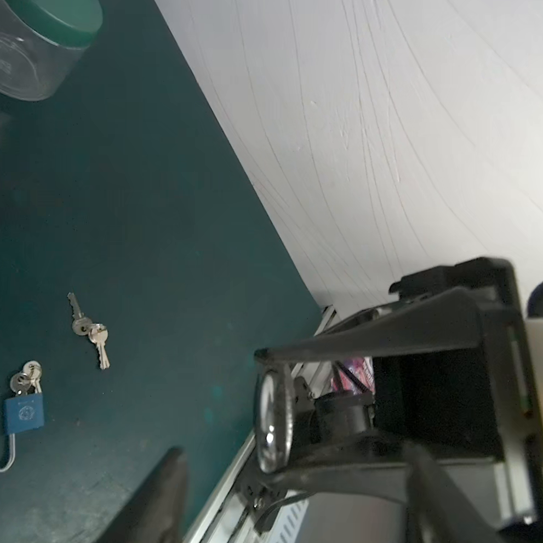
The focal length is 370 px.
1. Trimming one side off the image so that the key at pixel (97, 333) stays in, which side goes, the left or right?
Right
2. Want the key at pixel (97, 333) closer to the image centre? Push it from which side, left or right?
Left
